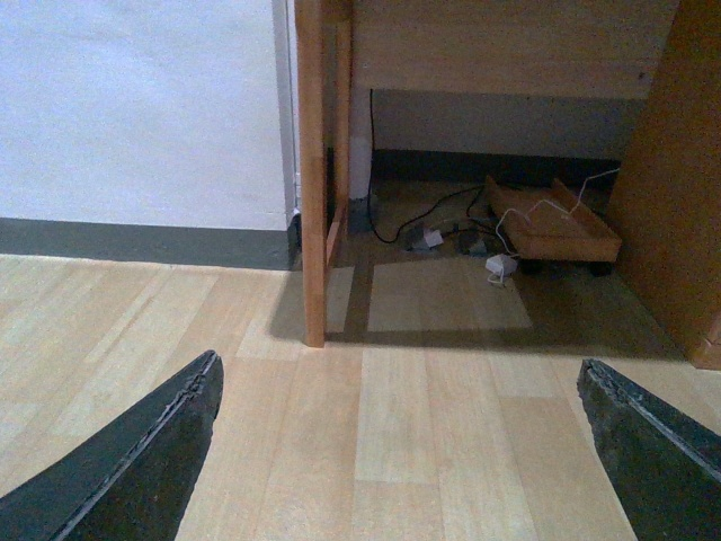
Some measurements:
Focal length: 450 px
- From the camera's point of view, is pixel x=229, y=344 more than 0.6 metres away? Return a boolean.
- True
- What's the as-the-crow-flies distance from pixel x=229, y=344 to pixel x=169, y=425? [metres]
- 0.848 metres.
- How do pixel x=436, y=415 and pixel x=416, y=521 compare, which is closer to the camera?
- Pixel x=416, y=521.
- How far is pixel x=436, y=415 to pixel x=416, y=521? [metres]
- 0.191 metres.
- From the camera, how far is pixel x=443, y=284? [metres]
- 1.086 metres.
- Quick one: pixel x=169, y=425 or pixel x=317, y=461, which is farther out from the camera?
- Pixel x=317, y=461.
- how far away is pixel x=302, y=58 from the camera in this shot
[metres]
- 0.632 metres.
